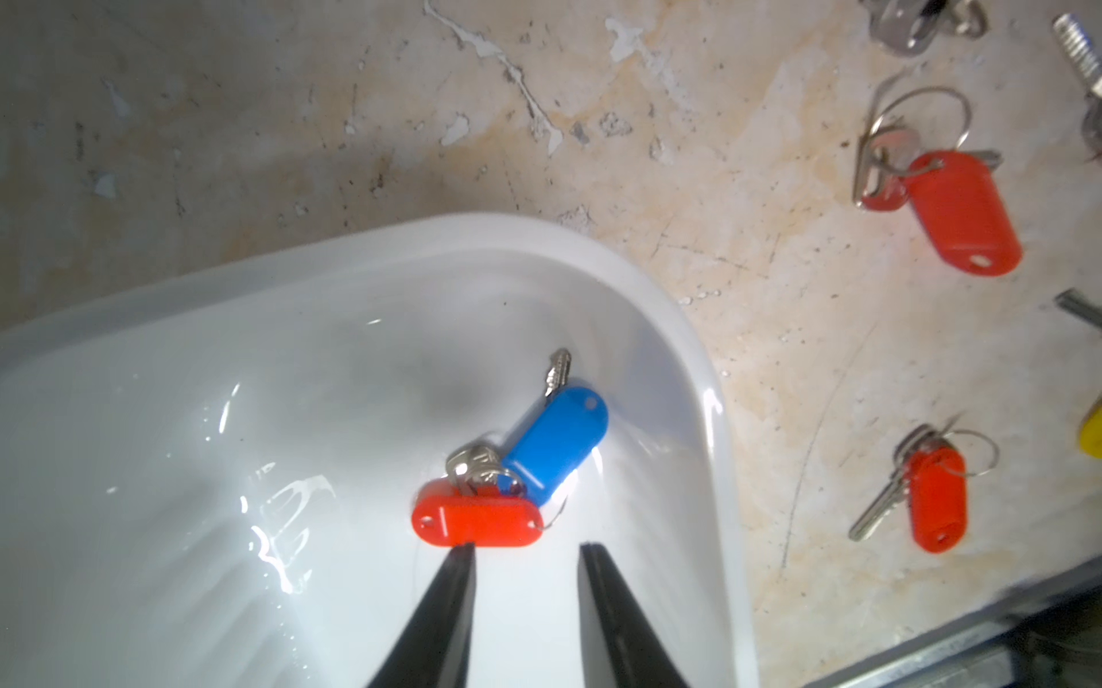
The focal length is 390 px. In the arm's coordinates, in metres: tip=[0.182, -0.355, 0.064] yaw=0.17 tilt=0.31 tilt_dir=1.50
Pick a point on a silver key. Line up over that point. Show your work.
Silver key: pixel (560, 359)
Where the gripper would land: (530, 479)
Gap right in the image ≈ 0.012 m
Gap up in the image ≈ 0.038 m
Image right, in the arm's axes = (cos(yaw), sin(yaw)) = (cos(0.17), sin(0.17)) = (0.986, 0.169)
Image up, in the arm's axes = (-sin(yaw), cos(yaw)) = (-0.169, 0.986)
Move = gap right * image right + gap up * image up = 0.012 * (0.986, 0.169) + 0.038 * (-0.169, 0.986) = (0.005, 0.039) m
New position = tip + move = (0.182, -0.355) + (0.005, 0.039) = (0.187, -0.316) m
Length of the move = sqrt(0.005^2 + 0.039^2) = 0.039 m
Lined up before moving (within 0.02 m)? 0.039 >= 0.02, so no
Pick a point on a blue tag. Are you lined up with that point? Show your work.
Blue tag: pixel (568, 428)
Where the gripper would land: (530, 479)
Gap right in the image ≈ 0.014 m
Gap up in the image ≈ 0.016 m
Image right, in the arm's axes = (cos(yaw), sin(yaw)) = (cos(0.17), sin(0.17)) = (0.986, 0.169)
Image up, in the arm's axes = (-sin(yaw), cos(yaw)) = (-0.169, 0.986)
Move = gap right * image right + gap up * image up = 0.014 * (0.986, 0.169) + 0.016 * (-0.169, 0.986) = (0.011, 0.018) m
New position = tip + move = (0.182, -0.355) + (0.011, 0.018) = (0.193, -0.337) m
Length of the move = sqrt(0.011^2 + 0.018^2) = 0.021 m
Lined up (within 0.02 m)? 0.021 >= 0.02, so no
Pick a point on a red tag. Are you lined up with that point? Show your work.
Red tag: pixel (954, 194)
Where the gripper would land: (530, 479)
Gap right in the image ≈ 0.138 m
Gap up in the image ≈ 0.089 m
Image right, in the arm's axes = (cos(yaw), sin(yaw)) = (cos(0.17), sin(0.17)) = (0.986, 0.169)
Image up, in the arm's axes = (-sin(yaw), cos(yaw)) = (-0.169, 0.986)
Move = gap right * image right + gap up * image up = 0.138 * (0.986, 0.169) + 0.089 * (-0.169, 0.986) = (0.121, 0.111) m
New position = tip + move = (0.182, -0.355) + (0.121, 0.111) = (0.303, -0.244) m
Length of the move = sqrt(0.121^2 + 0.111^2) = 0.164 m
Lined up (within 0.02 m)? 0.164 >= 0.02, so no
